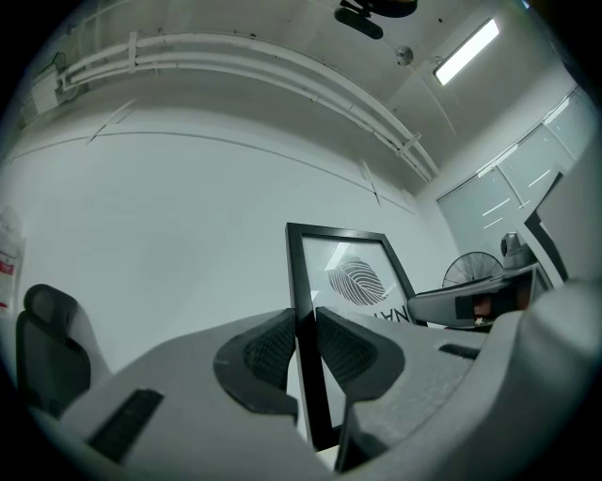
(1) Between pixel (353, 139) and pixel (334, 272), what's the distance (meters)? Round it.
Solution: ~2.2 m.
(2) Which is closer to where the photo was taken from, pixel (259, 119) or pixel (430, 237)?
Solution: Pixel (259, 119).
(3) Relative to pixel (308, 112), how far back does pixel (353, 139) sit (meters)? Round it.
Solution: ~0.3 m.
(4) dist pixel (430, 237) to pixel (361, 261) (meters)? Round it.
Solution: ~2.3 m.
